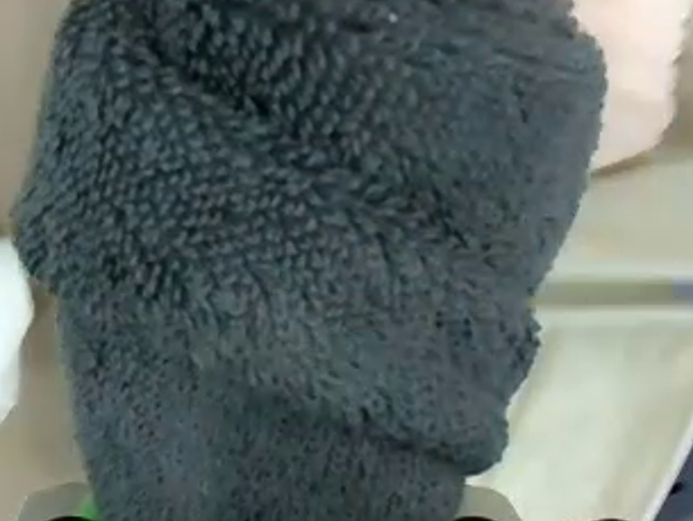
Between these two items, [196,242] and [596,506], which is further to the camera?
[596,506]

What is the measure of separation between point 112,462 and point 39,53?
276mm

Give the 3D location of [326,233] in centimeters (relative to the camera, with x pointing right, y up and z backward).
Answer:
(-0.2, 0.3, -8.2)

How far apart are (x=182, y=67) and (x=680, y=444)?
0.383 m

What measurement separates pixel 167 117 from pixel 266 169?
0.011 metres

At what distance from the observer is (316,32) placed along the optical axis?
7.8cm

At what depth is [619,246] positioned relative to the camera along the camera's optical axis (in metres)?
0.295

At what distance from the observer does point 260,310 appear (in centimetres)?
8.3

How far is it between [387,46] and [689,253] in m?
0.259

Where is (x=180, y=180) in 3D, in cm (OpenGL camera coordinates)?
(-1.7, 0.8, -8.1)

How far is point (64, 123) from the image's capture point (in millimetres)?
84

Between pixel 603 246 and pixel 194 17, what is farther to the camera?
pixel 603 246

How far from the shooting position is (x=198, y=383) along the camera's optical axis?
3.41 inches

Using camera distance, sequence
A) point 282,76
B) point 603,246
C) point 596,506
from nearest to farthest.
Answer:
point 282,76 < point 603,246 < point 596,506

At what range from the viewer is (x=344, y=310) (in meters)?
0.083

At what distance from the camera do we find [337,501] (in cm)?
9.1

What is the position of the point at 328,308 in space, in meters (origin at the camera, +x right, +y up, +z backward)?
(-0.002, -0.005, -0.083)

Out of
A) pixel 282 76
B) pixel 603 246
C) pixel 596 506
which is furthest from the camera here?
pixel 596 506

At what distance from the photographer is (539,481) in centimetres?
49.2

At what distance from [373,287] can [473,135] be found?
1.8 cm

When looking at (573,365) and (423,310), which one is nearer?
(423,310)

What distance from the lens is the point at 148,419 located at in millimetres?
90
